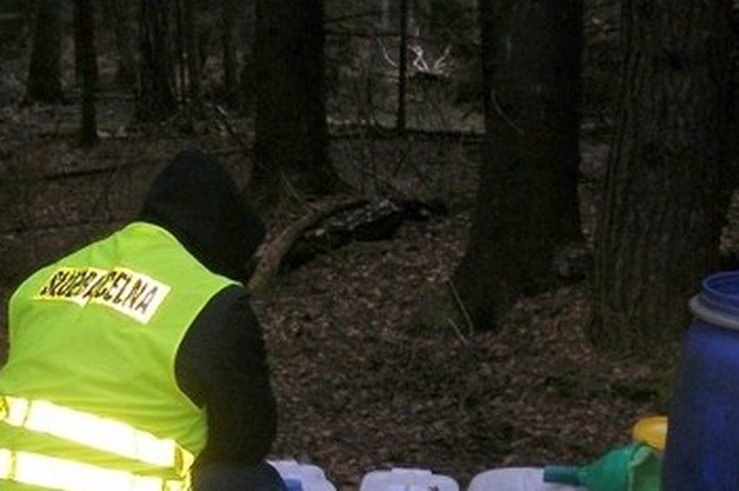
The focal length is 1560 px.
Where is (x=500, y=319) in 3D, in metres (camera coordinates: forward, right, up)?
(8.31, 0.69, -0.39)

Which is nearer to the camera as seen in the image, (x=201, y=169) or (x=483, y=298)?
(x=201, y=169)

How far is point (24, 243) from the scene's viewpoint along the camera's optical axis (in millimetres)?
10522

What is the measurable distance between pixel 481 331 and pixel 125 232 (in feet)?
14.3

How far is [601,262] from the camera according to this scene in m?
7.40

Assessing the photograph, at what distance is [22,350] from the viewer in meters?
3.99

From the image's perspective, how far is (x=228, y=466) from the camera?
4.24m

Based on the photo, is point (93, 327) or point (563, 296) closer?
point (93, 327)

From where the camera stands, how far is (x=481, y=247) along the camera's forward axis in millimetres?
8545

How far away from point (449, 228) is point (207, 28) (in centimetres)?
1412

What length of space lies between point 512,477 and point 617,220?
271cm

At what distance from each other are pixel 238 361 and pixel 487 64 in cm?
962

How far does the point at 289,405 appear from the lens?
7224 mm

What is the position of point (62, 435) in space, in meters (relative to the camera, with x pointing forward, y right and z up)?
(3.85, -0.77, -0.47)

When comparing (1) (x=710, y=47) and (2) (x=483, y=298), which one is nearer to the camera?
(1) (x=710, y=47)

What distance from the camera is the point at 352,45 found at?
1792 centimetres

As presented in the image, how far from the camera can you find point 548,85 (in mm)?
8625

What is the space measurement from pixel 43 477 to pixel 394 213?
23.8 ft

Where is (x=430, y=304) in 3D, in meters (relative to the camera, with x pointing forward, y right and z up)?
(8.54, 0.33, -0.32)

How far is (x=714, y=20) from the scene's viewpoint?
23.2 feet

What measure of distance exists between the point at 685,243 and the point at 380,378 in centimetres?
157

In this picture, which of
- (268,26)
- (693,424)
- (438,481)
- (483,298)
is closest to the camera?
(693,424)

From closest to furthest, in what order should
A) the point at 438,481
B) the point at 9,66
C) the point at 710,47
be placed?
the point at 438,481, the point at 710,47, the point at 9,66
